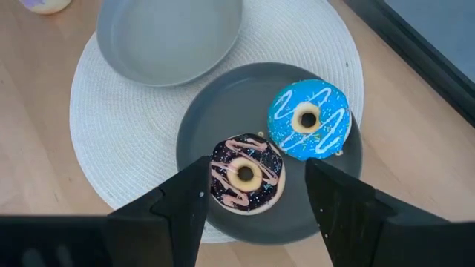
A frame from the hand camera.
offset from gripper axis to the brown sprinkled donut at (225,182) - Left 0.8 inches, down 2.8 inches.
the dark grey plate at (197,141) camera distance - 10.6 inches.
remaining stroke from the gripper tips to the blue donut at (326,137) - 4.6 inches.
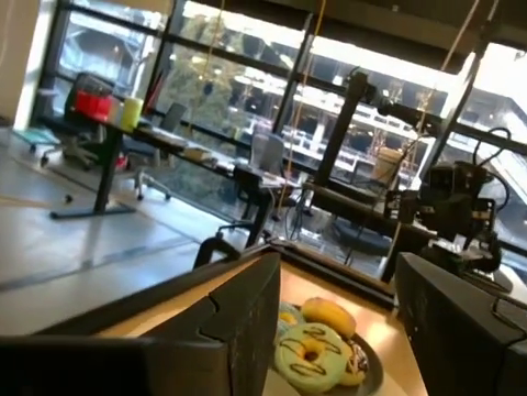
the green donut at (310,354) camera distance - 16.6 inches.
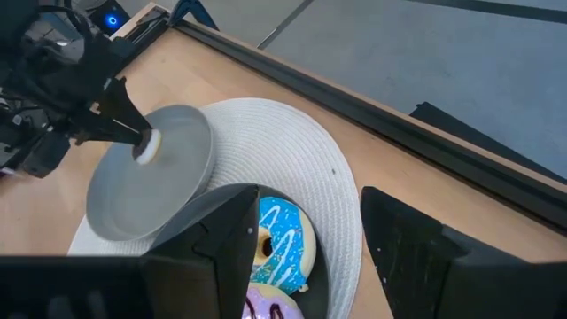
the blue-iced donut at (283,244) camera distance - 8.6 inches.
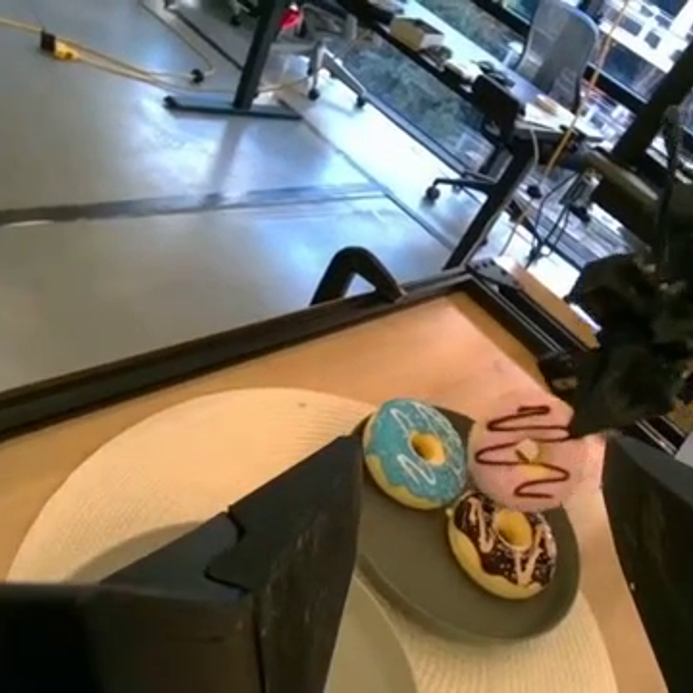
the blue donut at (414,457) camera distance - 17.2 inches.
